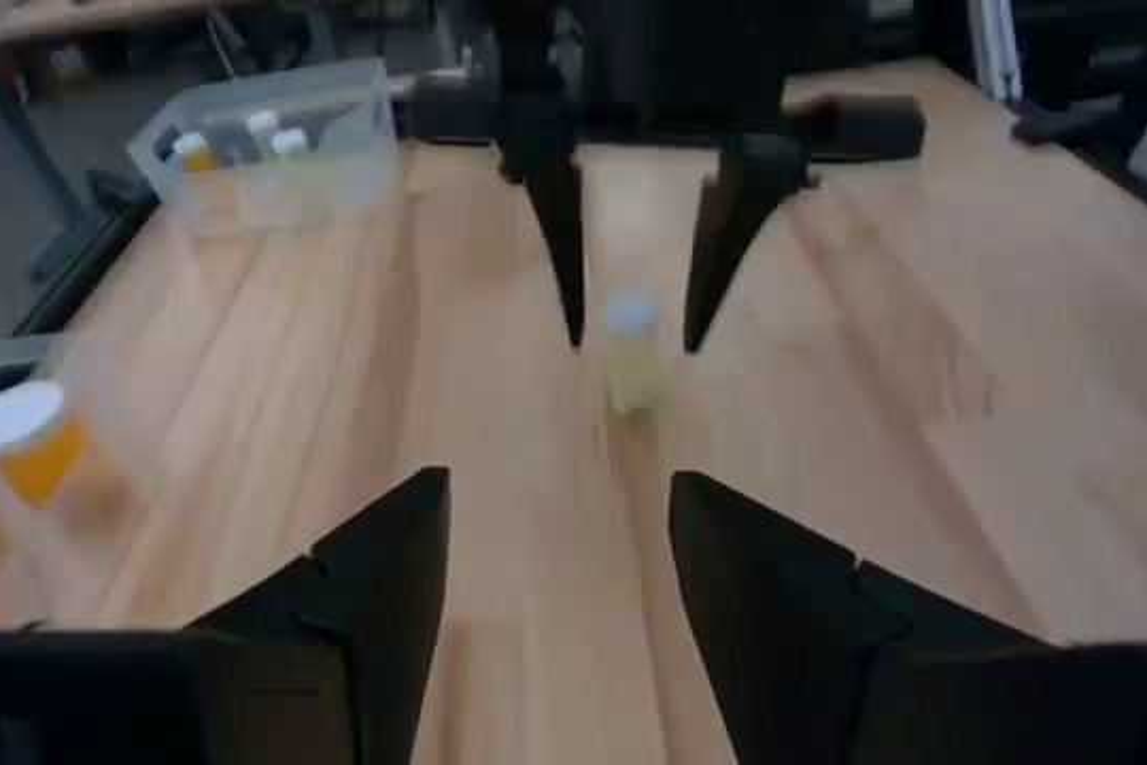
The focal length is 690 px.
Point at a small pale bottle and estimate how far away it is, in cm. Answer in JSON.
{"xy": [629, 353], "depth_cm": 32.5}
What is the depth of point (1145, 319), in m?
0.344
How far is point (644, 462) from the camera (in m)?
0.326
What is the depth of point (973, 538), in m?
0.272
